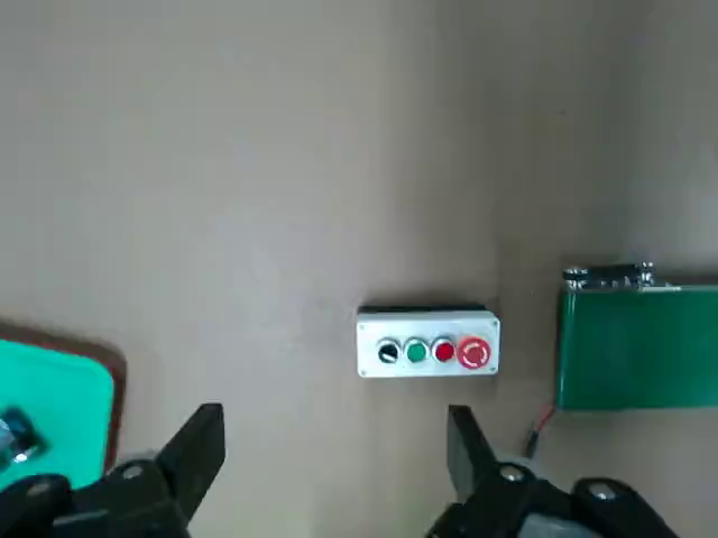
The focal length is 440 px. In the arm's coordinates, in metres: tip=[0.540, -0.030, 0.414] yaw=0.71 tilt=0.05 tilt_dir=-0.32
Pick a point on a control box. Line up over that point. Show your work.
Control box: at (399, 342)
Spot straight below the gripper: (352, 261)
Gap right in the image ≈ 0.056 m
Gap up in the image ≈ -0.089 m
Image right, in the arm's axes = (cos(yaw), sin(yaw)) = (cos(0.71), sin(0.71)) = (0.758, 0.652)
Image up, in the arm's axes = (-sin(yaw), cos(yaw)) = (-0.652, 0.758)
Move = gap right × image right + gap up × image up = 0.056 × (0.758, 0.652) + (-0.089) × (-0.652, 0.758) = (0.100, -0.031) m
Goal = tip + move = (0.540, -0.030) + (0.100, -0.031) = (0.640, -0.061) m
Length of the move = √(0.100² + (-0.031)²) = 0.105 m
Lined up before the move (within 0.02 m)? 0.105 ≥ 0.02, so no
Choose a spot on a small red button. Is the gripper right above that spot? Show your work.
Small red button: at (475, 350)
Spot straight below the gripper: (352, 261)
Gap right in the image ≈ 0.142 m
Gap up in the image ≈ -0.096 m
Image right, in the arm's axes = (cos(yaw), sin(yaw)) = (cos(0.71), sin(0.71)) = (0.758, 0.652)
Image up, in the arm's axes = (-sin(yaw), cos(yaw)) = (-0.652, 0.758)
Move = gap right × image right + gap up × image up = 0.142 × (0.758, 0.652) + (-0.096) × (-0.652, 0.758) = (0.170, 0.020) m
Goal = tip + move = (0.540, -0.030) + (0.170, 0.020) = (0.710, -0.010) m
Length of the move = √(0.170² + 0.020²) = 0.171 m
Lined up (within 0.02 m)? 0.171 ≥ 0.02, so no
